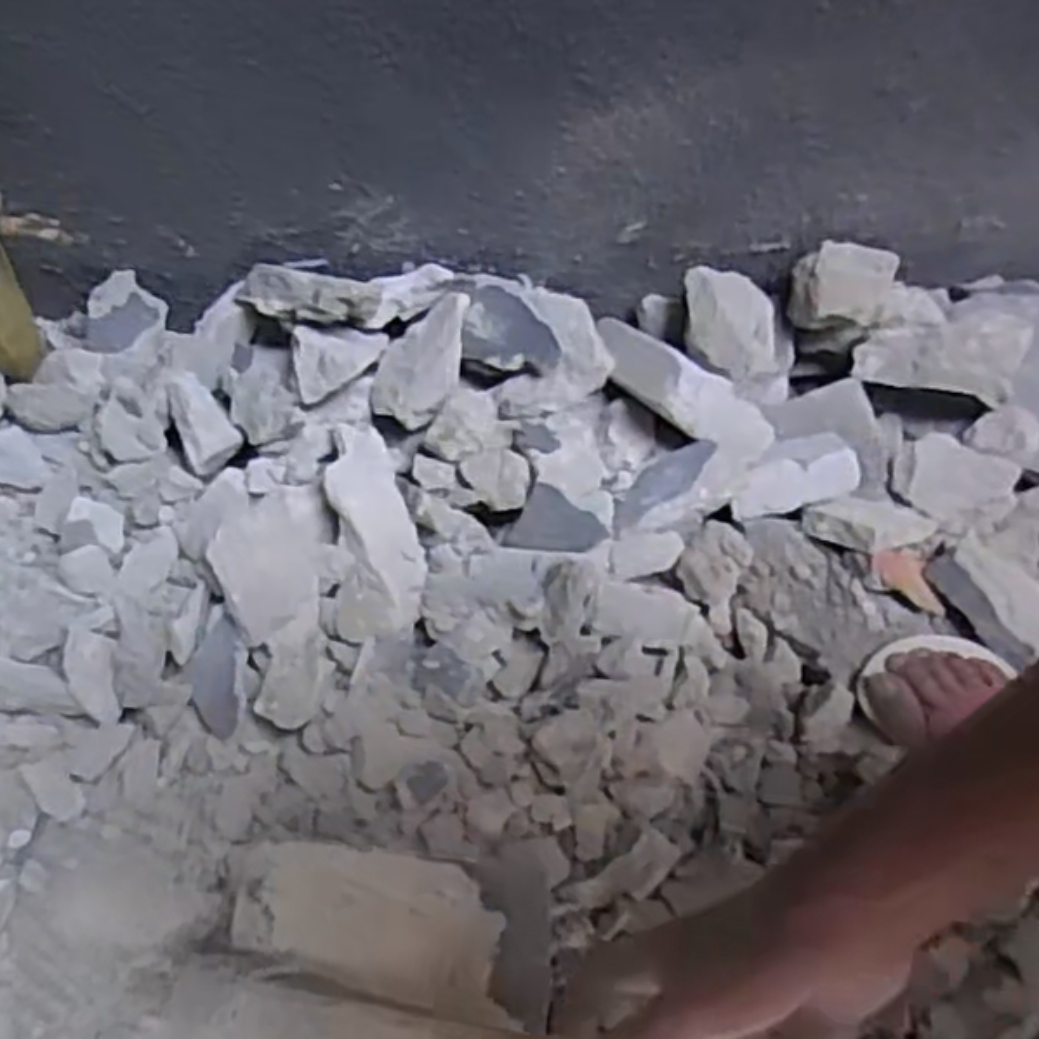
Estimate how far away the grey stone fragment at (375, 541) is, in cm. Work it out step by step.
Opposite edges: (339, 426), (409, 627)
Actual span ≈ 16.2 cm
Span in pixels = √((409 − 339)² + (627 − 426)²) = 213 px
Focal length ≈ 1110 px
Distance from the camera = focal length × actual span ÷ span in pixels = 1110 × 16.2 ÷ 213 = 84.4 cm
